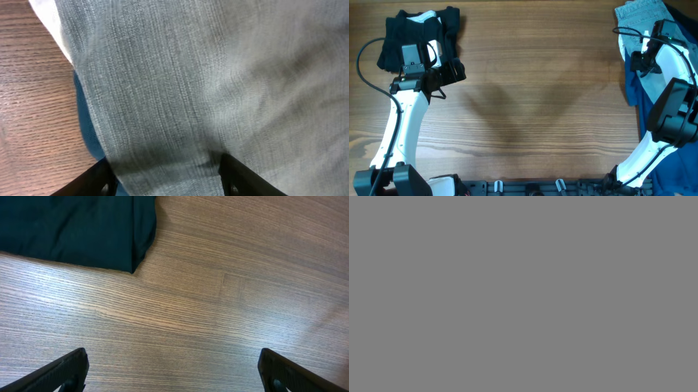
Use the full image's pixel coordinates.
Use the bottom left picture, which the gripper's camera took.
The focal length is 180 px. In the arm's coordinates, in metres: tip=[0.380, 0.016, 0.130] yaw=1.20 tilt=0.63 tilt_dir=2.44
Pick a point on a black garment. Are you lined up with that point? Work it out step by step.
Black garment: at (71, 228)
Spot straight below the gripper: (148, 334)
Error right in the picture ≈ -0.089 m
Error up in the picture ≈ 0.115 m
Picture right, in the arm's axes = (cos(yaw), sin(yaw)) = (cos(1.20), sin(1.20)) = (0.362, 0.932)
Picture up, in the arm's axes = (-sin(yaw), cos(yaw)) = (-0.932, 0.362)
Move = error right × picture right + error up × picture up = -0.089 × (0.362, 0.932) + 0.115 × (-0.932, 0.362) = (-0.139, -0.041) m
Goal = tip + move = (0.380, 0.016) + (-0.139, -0.041) = (0.241, -0.025) m
Distance to move = √((-0.139)² + (-0.041)²) = 0.145 m
Lined up (within 0.02 m)? 0.145 ≥ 0.02, so no
